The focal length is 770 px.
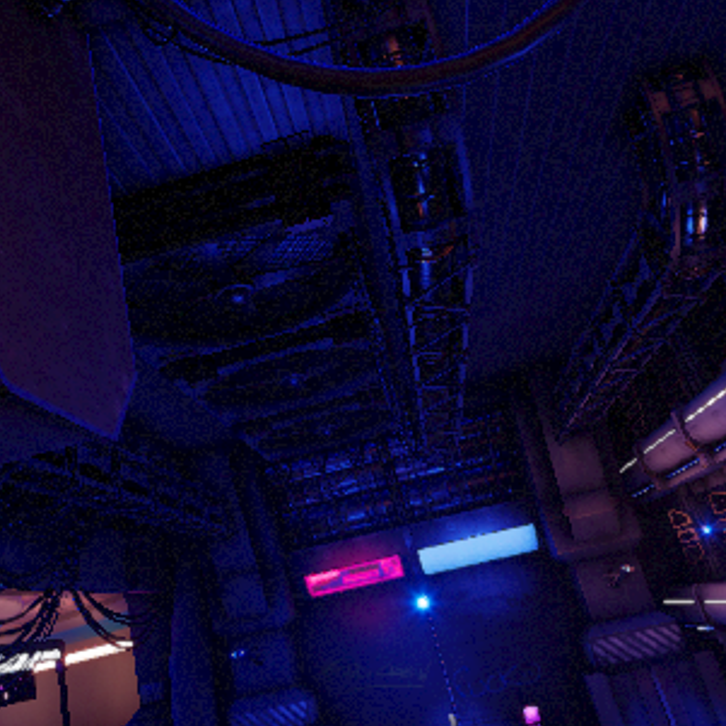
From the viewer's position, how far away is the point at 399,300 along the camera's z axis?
14730mm

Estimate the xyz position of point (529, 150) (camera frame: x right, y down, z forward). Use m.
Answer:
(2.90, -3.89, 14.20)

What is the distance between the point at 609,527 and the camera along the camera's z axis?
2930 cm

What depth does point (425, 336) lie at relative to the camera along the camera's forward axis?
1446 cm

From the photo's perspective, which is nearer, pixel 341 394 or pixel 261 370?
pixel 261 370

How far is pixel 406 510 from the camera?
107ft

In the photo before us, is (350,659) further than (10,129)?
Yes

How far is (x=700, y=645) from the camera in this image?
31259 mm

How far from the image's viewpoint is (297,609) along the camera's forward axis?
104 feet

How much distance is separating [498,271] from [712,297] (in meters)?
6.49

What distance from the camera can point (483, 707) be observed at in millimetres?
31263

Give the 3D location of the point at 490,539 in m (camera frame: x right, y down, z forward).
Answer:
(4.67, 6.66, 32.11)

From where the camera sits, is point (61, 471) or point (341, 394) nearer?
point (61, 471)

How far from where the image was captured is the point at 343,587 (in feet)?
107

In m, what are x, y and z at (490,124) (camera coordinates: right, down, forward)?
(2.05, -4.04, 13.00)

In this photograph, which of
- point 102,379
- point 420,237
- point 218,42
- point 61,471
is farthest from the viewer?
point 61,471

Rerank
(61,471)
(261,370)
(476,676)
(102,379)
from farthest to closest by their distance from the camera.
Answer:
(476,676) → (261,370) → (61,471) → (102,379)

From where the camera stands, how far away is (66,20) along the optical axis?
7340 millimetres

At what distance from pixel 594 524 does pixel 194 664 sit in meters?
15.2

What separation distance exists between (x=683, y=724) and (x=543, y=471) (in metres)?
8.46

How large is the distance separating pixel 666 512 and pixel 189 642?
18746 mm

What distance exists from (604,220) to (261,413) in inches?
398

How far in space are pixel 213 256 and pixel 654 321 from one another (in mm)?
9176
